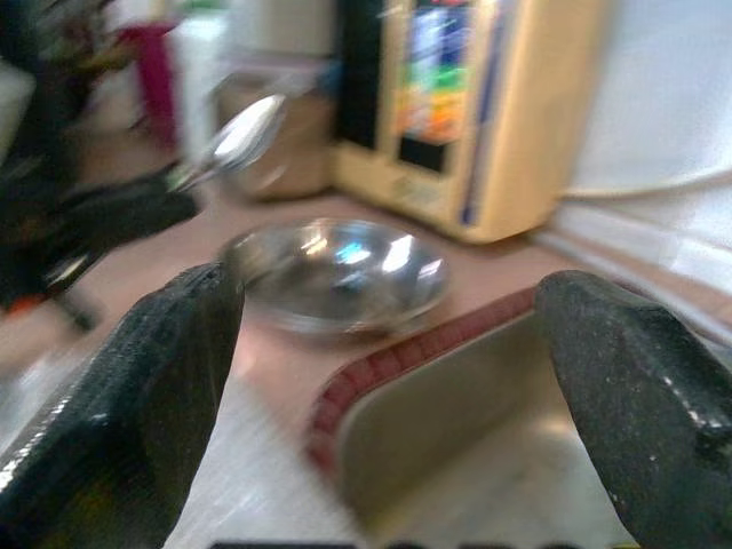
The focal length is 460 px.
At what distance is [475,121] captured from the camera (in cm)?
36.8

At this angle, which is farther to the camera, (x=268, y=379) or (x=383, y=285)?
(x=383, y=285)

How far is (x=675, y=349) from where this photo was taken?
0.06m

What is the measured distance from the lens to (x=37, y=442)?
0.05 metres

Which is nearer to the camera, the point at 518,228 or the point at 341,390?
the point at 341,390

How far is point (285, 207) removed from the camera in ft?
1.62

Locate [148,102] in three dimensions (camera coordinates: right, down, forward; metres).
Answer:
(-0.313, -0.239, 0.647)

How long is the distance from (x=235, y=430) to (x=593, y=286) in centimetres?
13.8

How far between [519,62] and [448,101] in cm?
6.5

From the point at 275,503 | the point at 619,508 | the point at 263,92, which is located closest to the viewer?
the point at 619,508

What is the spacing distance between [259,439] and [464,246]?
0.31 m

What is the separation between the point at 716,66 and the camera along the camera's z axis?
372 mm

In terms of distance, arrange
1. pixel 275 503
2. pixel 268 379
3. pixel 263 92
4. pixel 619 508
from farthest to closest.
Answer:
pixel 263 92, pixel 268 379, pixel 275 503, pixel 619 508

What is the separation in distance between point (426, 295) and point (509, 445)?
174 mm

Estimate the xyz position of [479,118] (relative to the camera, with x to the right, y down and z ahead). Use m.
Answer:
(0.092, -0.121, 0.364)

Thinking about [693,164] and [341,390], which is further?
[693,164]

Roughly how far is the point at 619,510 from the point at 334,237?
12.97 inches

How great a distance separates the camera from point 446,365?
12.07 inches

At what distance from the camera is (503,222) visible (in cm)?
39.8

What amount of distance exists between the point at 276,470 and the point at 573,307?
0.12 metres

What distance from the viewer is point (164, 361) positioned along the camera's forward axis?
2.47 inches

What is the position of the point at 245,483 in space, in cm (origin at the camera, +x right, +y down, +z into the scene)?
(-4.0, 7.1, 14.9)

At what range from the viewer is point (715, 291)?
394 millimetres
